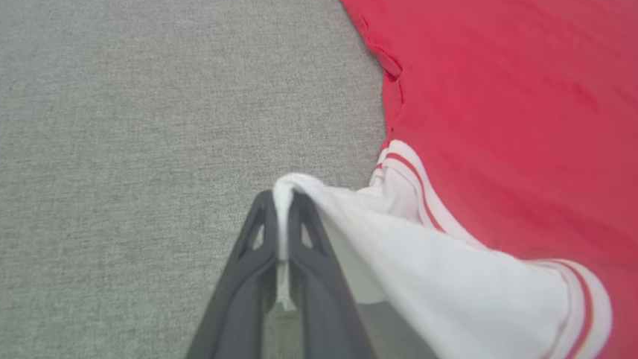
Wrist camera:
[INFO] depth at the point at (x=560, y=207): 18cm
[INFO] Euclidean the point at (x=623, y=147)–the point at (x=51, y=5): 38cm
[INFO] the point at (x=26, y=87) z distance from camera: 19cm
